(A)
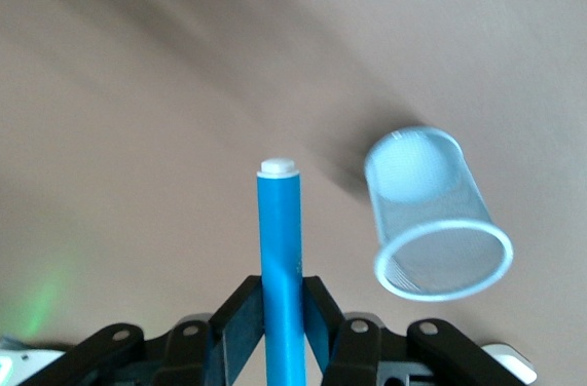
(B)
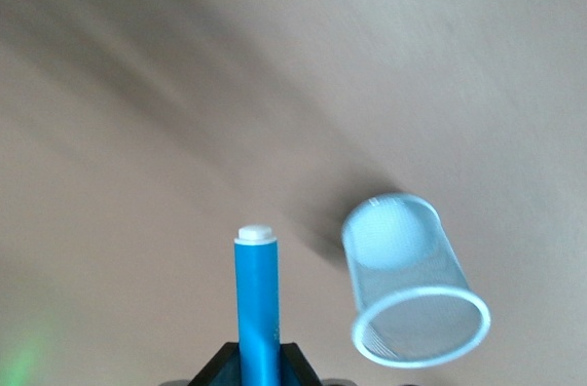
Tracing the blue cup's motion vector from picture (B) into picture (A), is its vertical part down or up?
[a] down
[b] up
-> [b] up
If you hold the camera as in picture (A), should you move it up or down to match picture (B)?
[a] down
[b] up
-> [b] up
